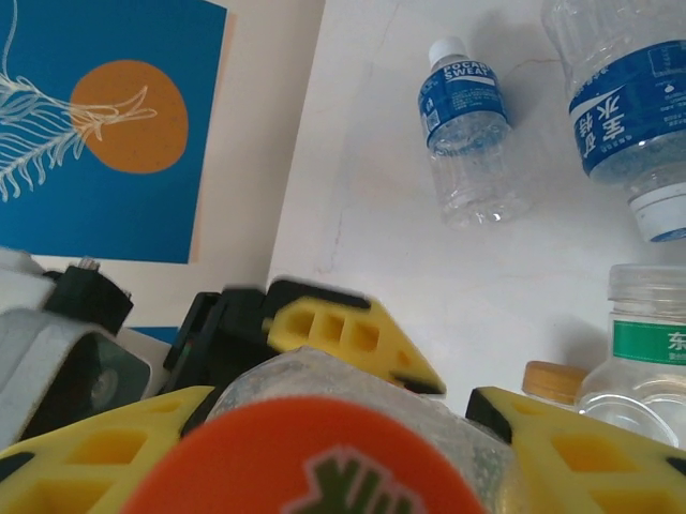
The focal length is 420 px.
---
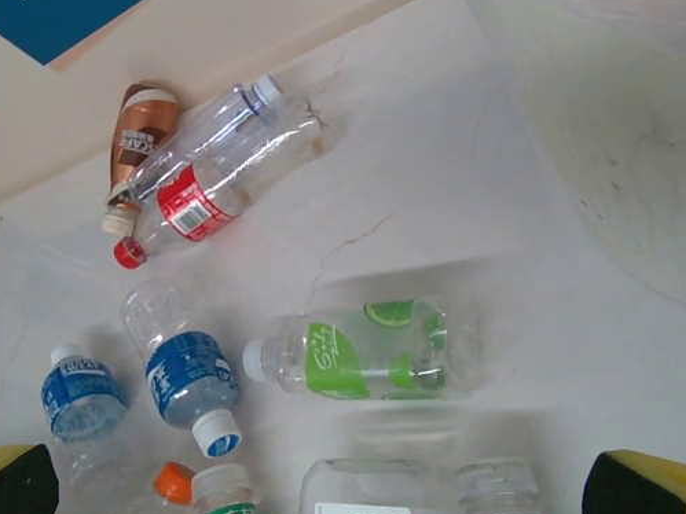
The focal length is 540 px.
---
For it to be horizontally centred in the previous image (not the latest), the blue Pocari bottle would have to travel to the left.
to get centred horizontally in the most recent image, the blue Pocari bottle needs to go right.
